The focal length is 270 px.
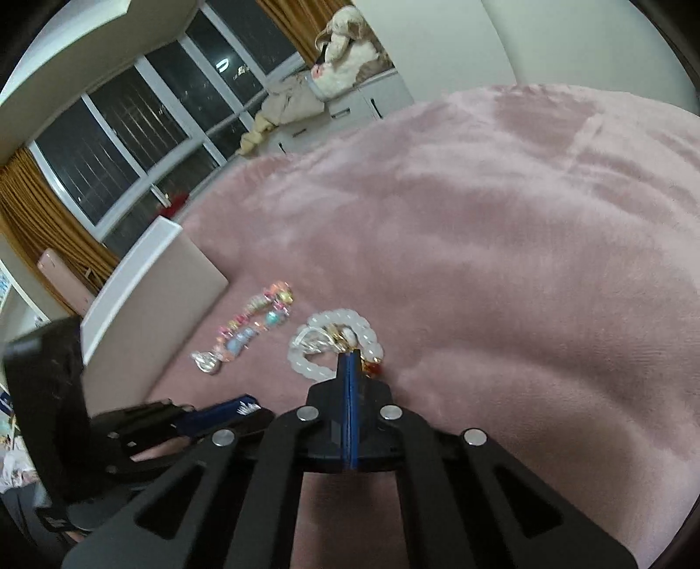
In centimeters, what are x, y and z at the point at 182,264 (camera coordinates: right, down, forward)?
(-17.8, -2.8, 24.4)

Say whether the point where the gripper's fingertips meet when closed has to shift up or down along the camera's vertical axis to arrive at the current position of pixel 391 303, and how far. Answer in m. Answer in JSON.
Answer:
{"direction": "up", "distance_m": 0.029}

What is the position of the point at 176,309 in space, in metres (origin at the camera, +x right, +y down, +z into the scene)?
(-0.193, 0.020, 0.253)

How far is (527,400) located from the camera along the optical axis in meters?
0.076

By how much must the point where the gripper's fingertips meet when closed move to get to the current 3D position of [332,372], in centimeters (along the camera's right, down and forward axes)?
(-1.1, 0.9, 1.5)

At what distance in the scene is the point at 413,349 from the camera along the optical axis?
12.2 cm

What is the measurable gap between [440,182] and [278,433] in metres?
0.163

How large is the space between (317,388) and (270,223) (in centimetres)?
26.2

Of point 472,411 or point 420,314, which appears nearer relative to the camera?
point 472,411

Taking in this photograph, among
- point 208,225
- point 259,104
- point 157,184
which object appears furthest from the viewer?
point 259,104

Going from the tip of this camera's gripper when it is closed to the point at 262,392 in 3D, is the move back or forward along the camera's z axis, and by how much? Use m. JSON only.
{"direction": "forward", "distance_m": 0.031}

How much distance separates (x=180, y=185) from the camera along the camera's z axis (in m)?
1.929

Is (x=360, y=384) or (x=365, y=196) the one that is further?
(x=365, y=196)

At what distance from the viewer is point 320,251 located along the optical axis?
0.693 ft

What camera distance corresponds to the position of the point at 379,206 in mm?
192

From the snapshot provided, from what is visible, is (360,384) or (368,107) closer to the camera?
(360,384)

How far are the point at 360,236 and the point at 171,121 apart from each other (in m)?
2.729

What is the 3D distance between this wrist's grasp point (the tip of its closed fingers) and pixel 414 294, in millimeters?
47

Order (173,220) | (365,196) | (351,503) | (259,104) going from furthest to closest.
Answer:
(259,104) > (173,220) > (365,196) > (351,503)

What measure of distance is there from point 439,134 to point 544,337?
0.676ft

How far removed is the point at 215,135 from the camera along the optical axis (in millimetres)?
2069

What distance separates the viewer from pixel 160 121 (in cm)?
162.8

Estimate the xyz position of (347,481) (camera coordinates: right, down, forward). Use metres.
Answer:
(-0.001, 0.080, 0.093)

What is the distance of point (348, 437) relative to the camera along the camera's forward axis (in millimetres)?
72

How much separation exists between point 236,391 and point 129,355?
0.539 feet

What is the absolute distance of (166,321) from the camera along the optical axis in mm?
245

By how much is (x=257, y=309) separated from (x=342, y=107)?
1.400 meters
